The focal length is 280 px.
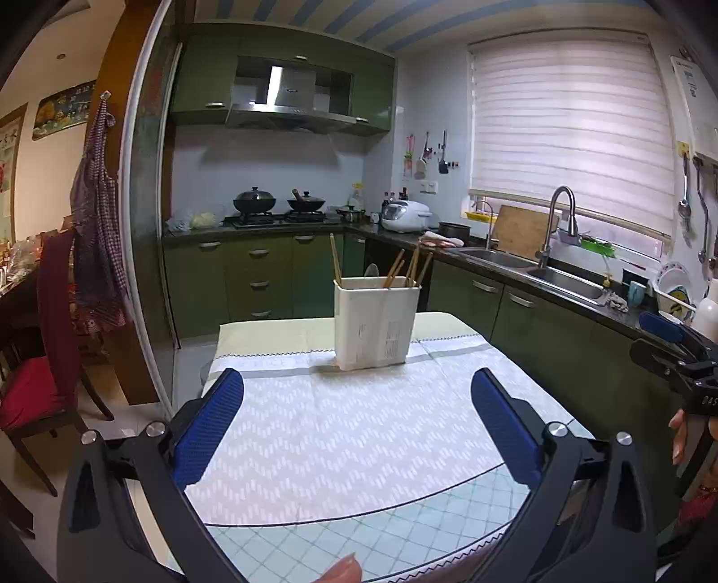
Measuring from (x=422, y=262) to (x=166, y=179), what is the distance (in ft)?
6.05

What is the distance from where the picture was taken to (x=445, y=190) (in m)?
1.83

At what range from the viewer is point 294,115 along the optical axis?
1.61 metres

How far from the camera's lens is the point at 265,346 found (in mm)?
544

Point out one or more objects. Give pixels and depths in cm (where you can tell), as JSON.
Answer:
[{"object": "far-edge utensil holder", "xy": [376, 323], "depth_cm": 46.7}, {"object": "white slatted window blind", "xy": [570, 134]}, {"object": "white zigzag-patterned tablecloth", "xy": [359, 430], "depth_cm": 35.6}]

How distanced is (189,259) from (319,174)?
54.36 inches

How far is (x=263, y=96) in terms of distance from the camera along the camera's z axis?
67.78 inches

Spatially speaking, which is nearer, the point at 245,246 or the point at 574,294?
the point at 574,294

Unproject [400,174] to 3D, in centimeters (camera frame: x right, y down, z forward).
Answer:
(36.8, -102.2, 216.4)

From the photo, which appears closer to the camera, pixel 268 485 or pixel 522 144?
pixel 268 485

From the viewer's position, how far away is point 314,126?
189.8 centimetres

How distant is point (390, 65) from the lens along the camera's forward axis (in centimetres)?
181.9

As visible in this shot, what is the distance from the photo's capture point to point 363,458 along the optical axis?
310 millimetres

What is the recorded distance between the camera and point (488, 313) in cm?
105.5

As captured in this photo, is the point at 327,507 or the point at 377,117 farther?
the point at 377,117

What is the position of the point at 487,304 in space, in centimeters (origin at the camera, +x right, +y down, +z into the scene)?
(54.0, 4.1, 105.8)

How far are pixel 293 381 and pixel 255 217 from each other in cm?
171.5

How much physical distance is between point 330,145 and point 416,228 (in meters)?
1.24
